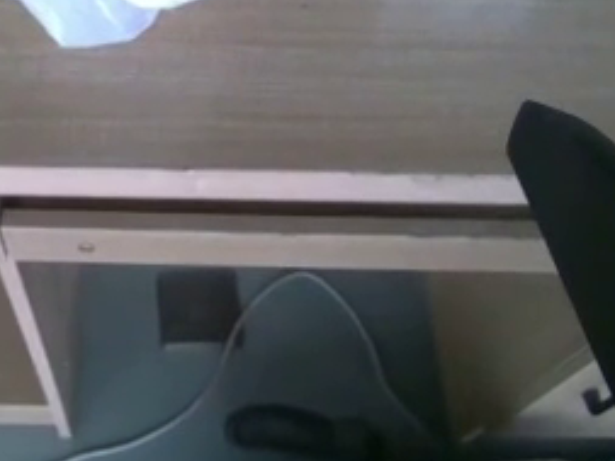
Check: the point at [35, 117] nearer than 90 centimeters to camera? yes
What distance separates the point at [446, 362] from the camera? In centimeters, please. 112.2
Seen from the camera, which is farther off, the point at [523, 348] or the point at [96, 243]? point at [523, 348]
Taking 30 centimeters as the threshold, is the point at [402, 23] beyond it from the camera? yes
